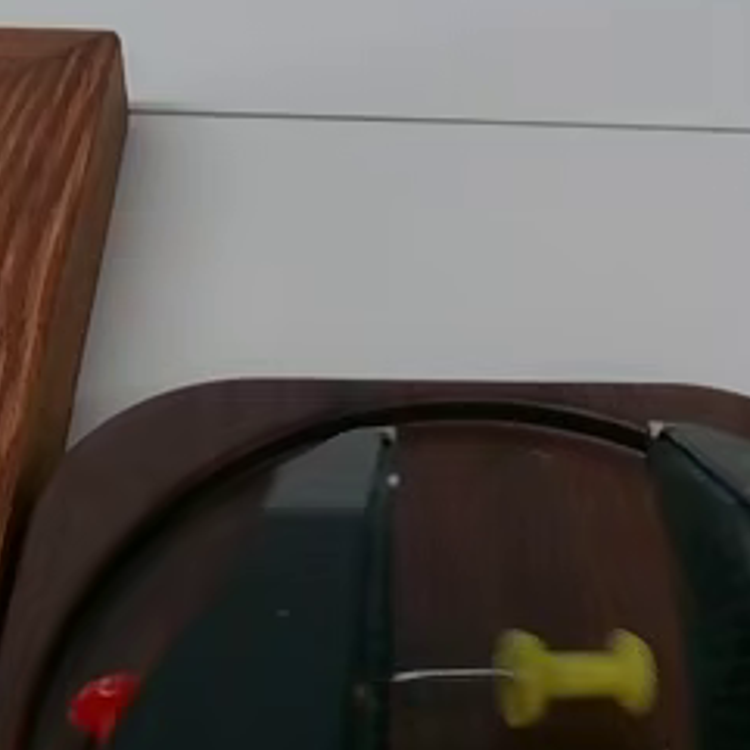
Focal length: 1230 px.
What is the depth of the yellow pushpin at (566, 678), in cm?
11.6
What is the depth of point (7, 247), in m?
0.15
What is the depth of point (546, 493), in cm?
13.3
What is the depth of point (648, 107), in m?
0.20
